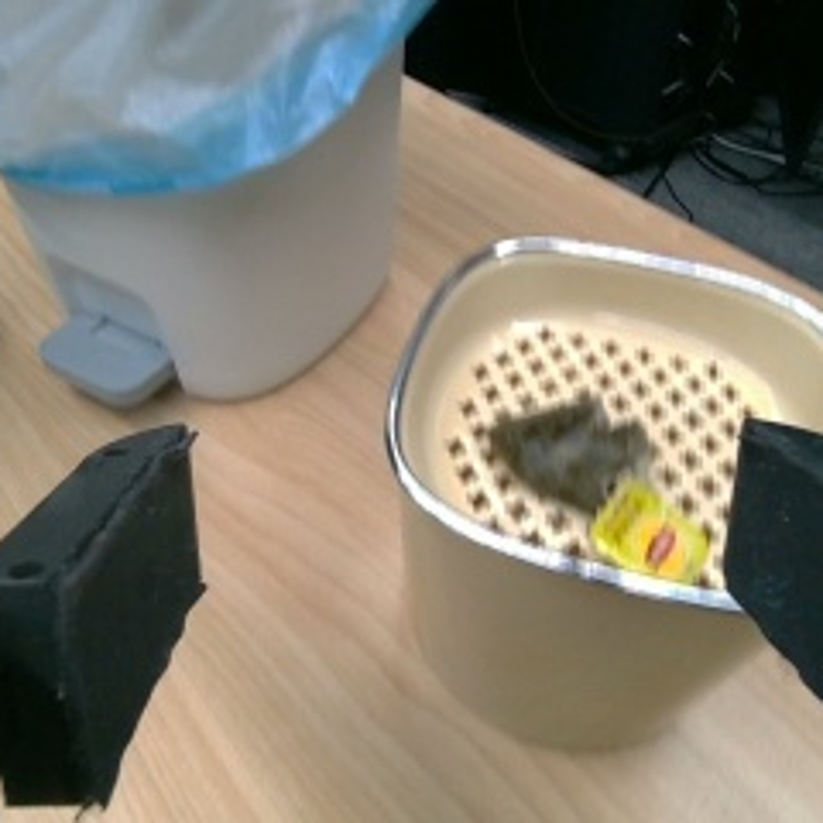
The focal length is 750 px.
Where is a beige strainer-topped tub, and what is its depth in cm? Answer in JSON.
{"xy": [560, 649], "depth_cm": 21.7}
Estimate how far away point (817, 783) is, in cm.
27.6
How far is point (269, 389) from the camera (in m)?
0.399
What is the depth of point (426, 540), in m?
0.219
